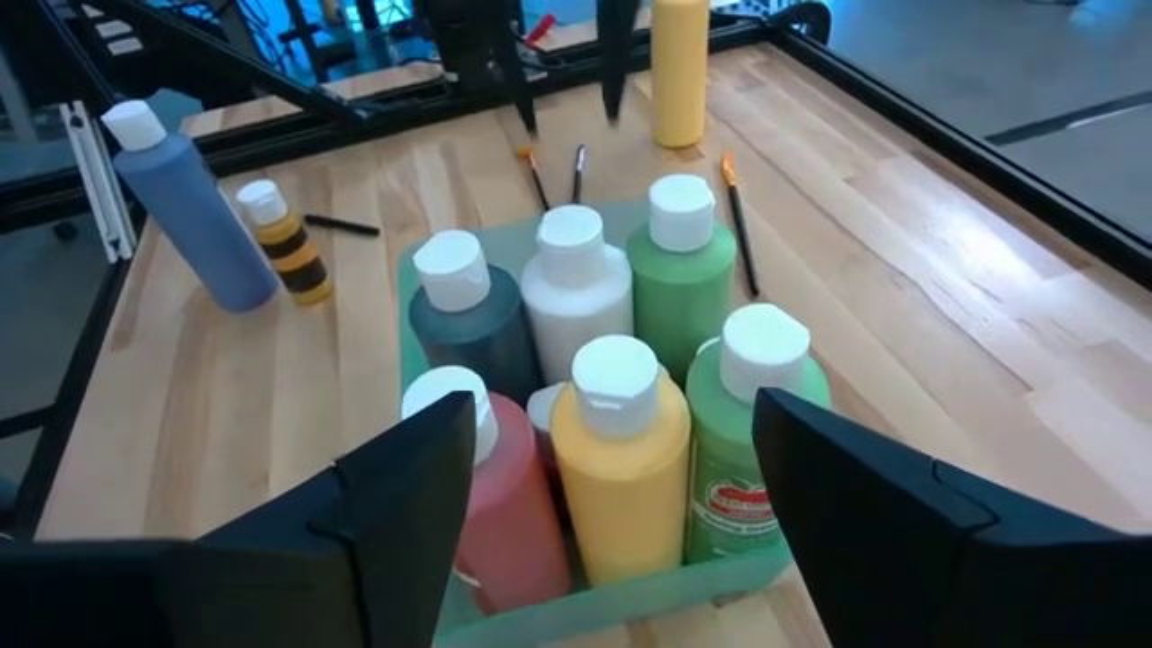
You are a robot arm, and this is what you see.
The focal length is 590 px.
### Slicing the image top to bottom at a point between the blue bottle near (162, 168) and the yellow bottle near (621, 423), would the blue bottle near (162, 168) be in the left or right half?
left

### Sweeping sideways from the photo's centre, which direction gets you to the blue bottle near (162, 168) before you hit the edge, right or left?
left

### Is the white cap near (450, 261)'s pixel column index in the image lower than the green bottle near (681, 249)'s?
yes

